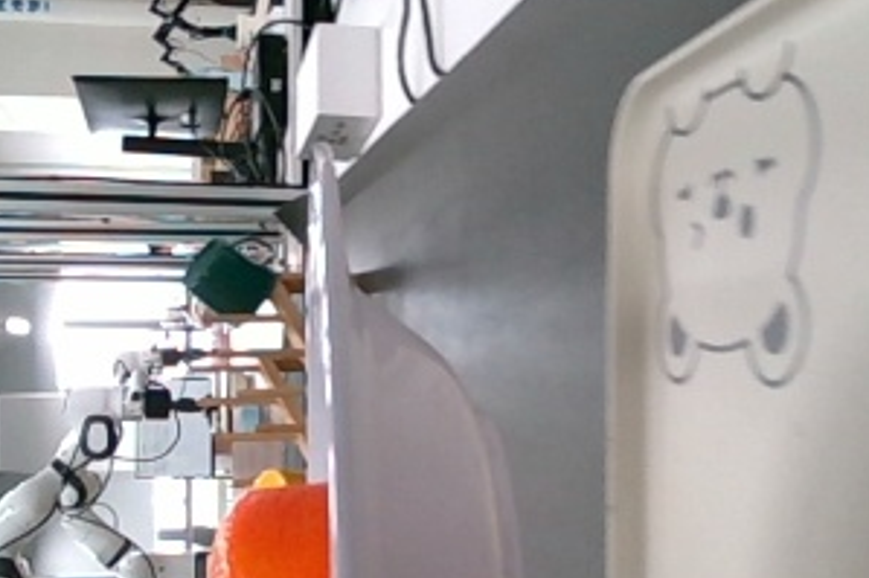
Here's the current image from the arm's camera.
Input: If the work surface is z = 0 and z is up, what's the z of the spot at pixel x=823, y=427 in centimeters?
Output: approximately 0.0cm
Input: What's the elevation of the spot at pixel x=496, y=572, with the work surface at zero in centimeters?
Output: approximately 11.7cm
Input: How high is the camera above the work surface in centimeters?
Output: approximately 16.6cm
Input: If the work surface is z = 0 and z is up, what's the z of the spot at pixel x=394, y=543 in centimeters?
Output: approximately 13.5cm
